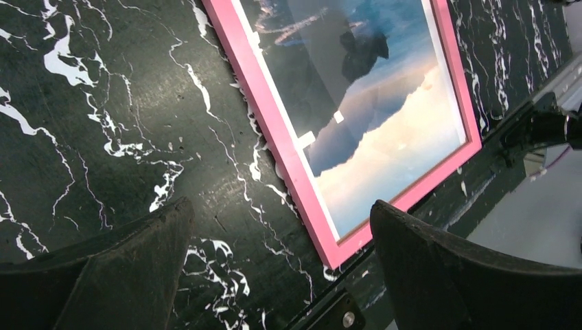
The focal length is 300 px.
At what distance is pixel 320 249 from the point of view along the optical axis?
362mm

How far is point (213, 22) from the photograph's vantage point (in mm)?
292

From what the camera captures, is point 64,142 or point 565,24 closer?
point 64,142

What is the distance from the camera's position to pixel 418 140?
431mm

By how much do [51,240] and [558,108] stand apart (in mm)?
885

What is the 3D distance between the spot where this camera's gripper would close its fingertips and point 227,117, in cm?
18.6

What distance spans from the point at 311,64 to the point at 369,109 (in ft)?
0.33

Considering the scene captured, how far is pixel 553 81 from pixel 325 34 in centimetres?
58.6

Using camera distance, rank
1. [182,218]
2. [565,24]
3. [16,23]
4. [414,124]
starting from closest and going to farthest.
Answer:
[182,218] → [16,23] → [414,124] → [565,24]

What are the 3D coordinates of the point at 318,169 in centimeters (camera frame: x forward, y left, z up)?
(35.6, -3.9, -0.2)

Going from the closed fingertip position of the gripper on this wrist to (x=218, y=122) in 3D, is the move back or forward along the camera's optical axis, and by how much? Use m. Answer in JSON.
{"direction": "forward", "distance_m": 0.158}

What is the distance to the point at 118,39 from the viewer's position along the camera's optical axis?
0.857 feet

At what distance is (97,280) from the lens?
74 mm

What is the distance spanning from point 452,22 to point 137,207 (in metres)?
0.51

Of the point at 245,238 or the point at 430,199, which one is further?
the point at 430,199

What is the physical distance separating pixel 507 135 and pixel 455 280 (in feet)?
1.99

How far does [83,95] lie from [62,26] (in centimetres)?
5.6

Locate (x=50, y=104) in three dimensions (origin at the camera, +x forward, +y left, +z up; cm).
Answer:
(24.3, 19.5, 5.3)

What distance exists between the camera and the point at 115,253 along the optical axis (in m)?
0.08

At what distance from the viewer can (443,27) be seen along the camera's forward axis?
0.43 metres

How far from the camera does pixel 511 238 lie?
1.930 feet

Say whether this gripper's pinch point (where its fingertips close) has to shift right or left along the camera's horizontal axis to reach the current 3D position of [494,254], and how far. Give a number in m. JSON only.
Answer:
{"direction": "right", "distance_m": 0.060}

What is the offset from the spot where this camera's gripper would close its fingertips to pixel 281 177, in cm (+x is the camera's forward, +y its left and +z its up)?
(19.5, 0.3, 0.6)

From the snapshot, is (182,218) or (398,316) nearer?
(398,316)

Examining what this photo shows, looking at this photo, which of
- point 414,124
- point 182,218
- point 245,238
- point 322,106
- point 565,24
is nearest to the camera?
point 182,218

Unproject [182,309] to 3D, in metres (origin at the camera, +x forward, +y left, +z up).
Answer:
(0.304, 0.106, -0.146)

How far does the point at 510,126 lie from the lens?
1.829ft
